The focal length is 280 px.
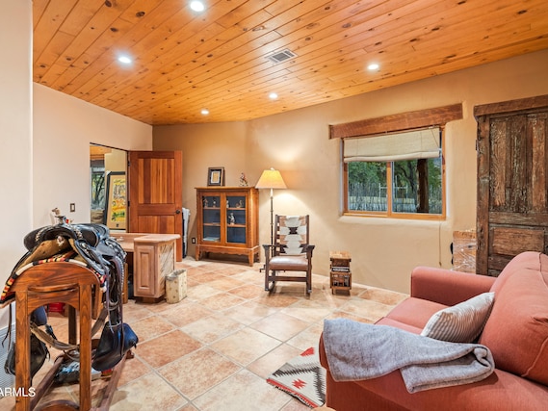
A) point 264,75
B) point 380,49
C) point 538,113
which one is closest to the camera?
point 538,113

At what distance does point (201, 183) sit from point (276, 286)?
2.71m

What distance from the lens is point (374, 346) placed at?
41.7 inches

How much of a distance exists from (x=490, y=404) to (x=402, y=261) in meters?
2.86

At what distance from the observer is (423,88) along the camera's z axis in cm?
331

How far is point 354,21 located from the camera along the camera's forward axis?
2157 mm

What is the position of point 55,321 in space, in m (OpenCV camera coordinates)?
(-2.13, 1.13, 2.70)

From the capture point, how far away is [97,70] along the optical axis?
10.1 feet

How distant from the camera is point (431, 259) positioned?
10.8 feet

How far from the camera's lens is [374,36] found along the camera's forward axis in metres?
2.36

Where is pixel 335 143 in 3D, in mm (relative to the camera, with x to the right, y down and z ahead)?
(911, -910, 4104)

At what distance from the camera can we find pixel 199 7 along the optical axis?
198 centimetres

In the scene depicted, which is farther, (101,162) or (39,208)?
(101,162)

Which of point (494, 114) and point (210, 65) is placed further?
point (210, 65)

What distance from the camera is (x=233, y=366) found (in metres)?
2.01

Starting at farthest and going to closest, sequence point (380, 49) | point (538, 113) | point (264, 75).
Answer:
point (264, 75), point (380, 49), point (538, 113)

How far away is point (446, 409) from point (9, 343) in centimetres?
234

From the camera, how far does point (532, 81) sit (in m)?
2.68

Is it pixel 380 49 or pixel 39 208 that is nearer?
pixel 380 49

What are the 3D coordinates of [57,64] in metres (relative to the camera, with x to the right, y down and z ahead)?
(-2.27, -1.48, 2.91)

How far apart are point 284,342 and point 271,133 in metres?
3.48

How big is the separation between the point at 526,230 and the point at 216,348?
2497 mm

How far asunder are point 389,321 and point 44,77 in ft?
14.3
